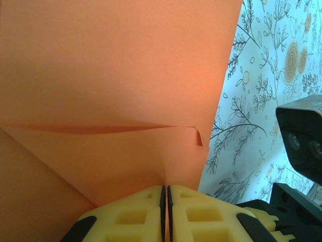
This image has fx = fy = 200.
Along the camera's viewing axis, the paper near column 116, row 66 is 6.8 centimetres out.
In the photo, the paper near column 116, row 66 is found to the left of the gripper.
